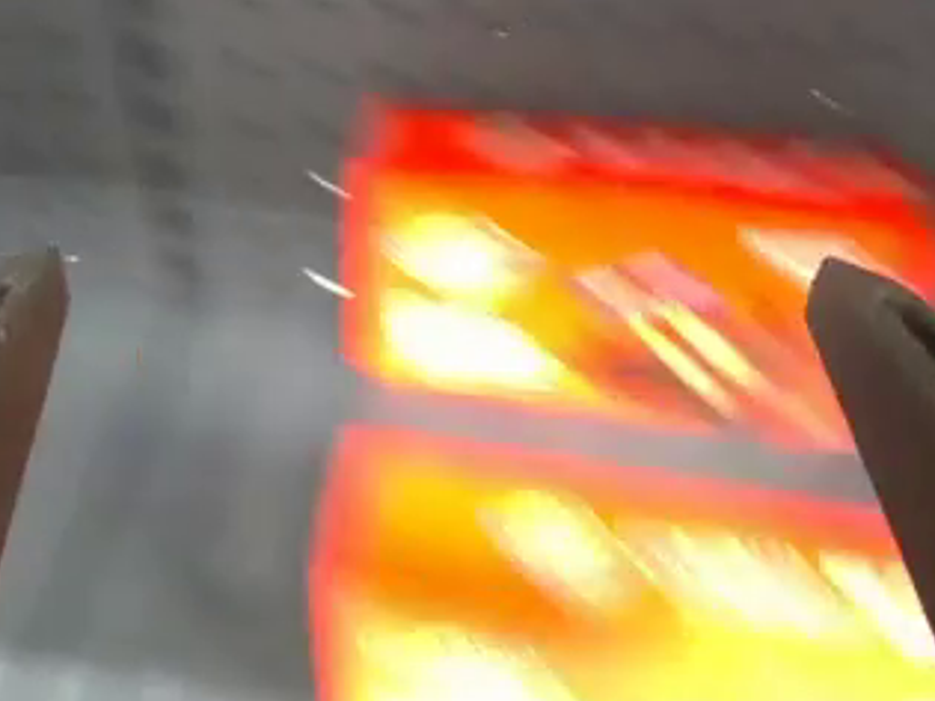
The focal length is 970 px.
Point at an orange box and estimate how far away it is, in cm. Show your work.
Position in the image: (580, 265)
Edges: (628, 416), (668, 127)
Size in pixels = sqrt((668 - 628)^2 + (416 - 127)^2) = 292 px
True size ≈ 11.7 cm
Distance = focal length * true size / size in pixels = 970 * 11.7 / 292 = 38.9 cm
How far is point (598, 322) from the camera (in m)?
0.40
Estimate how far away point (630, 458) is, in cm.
38.2
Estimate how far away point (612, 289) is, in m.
0.39
